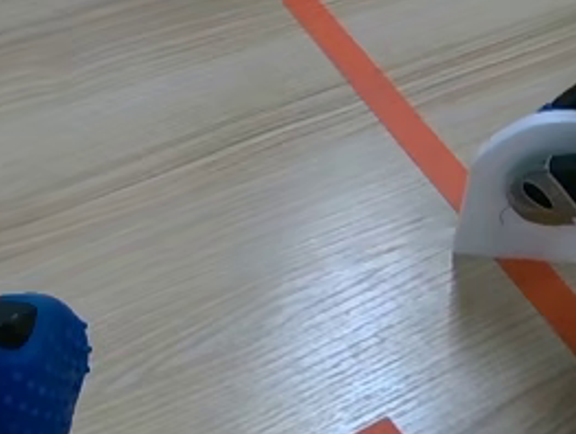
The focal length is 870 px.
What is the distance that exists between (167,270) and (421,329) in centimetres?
10.8

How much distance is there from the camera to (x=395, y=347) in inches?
13.17

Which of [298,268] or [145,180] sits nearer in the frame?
[298,268]

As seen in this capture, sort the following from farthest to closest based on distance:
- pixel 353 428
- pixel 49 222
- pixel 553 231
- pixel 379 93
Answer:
pixel 379 93 > pixel 49 222 > pixel 553 231 > pixel 353 428

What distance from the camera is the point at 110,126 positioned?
41.8cm

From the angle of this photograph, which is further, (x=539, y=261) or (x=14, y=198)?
(x=14, y=198)

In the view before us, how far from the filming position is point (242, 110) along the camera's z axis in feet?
1.380

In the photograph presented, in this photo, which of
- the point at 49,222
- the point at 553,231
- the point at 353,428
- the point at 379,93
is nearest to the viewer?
the point at 353,428

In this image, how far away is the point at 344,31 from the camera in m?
0.456

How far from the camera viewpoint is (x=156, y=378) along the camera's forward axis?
1.084 feet

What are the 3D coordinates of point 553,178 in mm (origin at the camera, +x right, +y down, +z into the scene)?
(100, -14, 321)

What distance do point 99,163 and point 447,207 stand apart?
0.521ft

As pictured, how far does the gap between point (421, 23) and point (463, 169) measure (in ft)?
0.340

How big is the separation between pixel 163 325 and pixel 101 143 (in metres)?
0.107

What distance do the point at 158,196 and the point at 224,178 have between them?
1.18 inches

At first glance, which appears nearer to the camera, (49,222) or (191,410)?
(191,410)

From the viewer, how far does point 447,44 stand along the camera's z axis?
44.6cm

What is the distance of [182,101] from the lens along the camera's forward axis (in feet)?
1.401

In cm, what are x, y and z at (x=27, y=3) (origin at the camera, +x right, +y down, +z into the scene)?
(-13.8, -11.3, 48.2)

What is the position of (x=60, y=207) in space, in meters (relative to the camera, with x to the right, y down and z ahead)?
(-0.099, -0.004, 0.388)

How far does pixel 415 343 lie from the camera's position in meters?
0.335

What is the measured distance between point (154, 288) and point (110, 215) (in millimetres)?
45

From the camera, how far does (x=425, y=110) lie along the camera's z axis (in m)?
0.417
